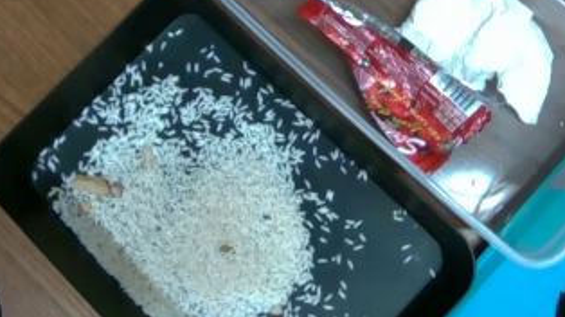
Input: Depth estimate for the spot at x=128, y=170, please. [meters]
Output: 0.41 meters
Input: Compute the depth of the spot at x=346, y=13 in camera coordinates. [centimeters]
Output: 37 centimeters
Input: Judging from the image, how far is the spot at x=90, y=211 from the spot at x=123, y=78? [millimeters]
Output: 95 millimeters
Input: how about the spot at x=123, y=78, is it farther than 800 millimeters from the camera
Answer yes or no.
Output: No
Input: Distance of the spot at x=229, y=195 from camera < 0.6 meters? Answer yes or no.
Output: Yes
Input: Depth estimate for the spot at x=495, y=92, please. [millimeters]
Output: 391 millimeters
